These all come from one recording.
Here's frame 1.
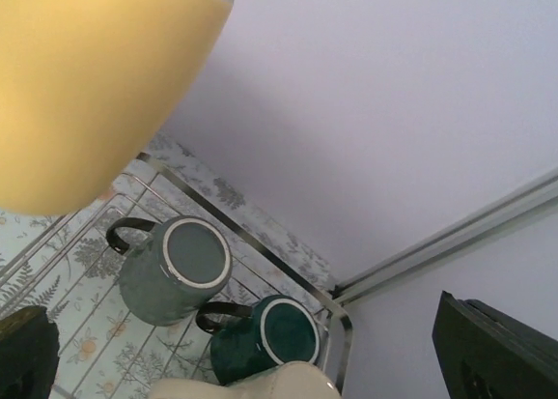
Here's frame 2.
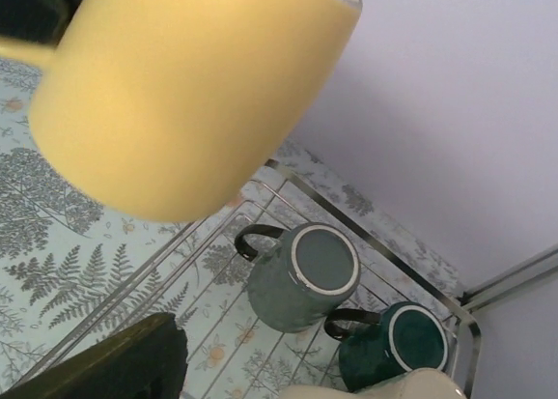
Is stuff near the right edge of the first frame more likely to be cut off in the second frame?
Yes.

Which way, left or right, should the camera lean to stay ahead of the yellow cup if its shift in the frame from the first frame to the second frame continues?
Right.

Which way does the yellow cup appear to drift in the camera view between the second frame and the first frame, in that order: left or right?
Left.

